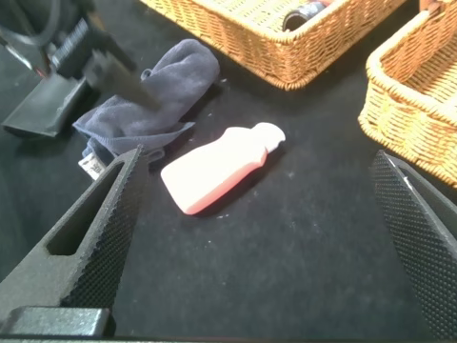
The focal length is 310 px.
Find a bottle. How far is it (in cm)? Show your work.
Position in the image: (211, 168)
Endpoints: (171, 196), (275, 127)
Size in the image = √((275 - 171)² + (196 - 127)²) = 125 px
Actual size ≈ 11.5 cm
Distance from the camera = focal length × actual size / size in the image = 310 × 11.5 / 125 = 28.5 cm
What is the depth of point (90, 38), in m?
0.237
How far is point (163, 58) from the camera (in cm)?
35.1
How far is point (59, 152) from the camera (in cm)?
37.0
